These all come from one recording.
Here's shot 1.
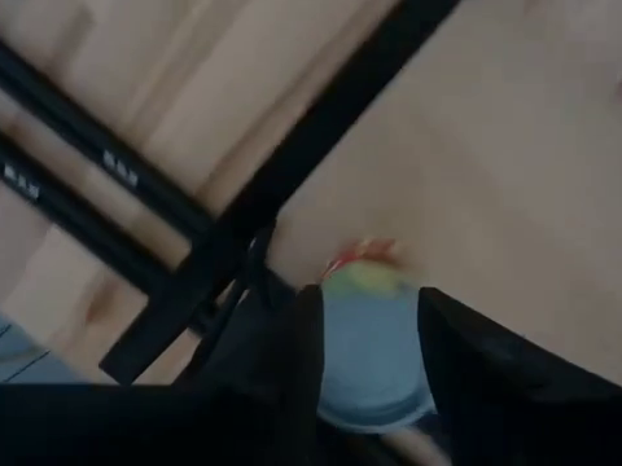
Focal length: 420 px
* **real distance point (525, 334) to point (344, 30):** 21.9 centimetres
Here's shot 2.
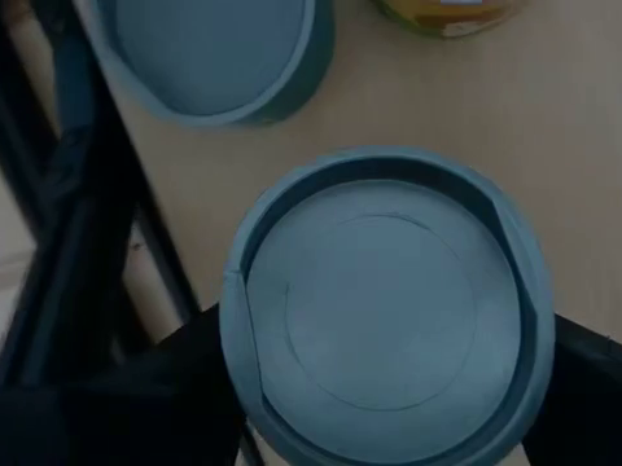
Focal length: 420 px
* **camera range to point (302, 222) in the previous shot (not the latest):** 24.9 centimetres
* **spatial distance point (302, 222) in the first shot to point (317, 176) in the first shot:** 2.9 centimetres
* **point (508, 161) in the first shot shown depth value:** 22.1 centimetres
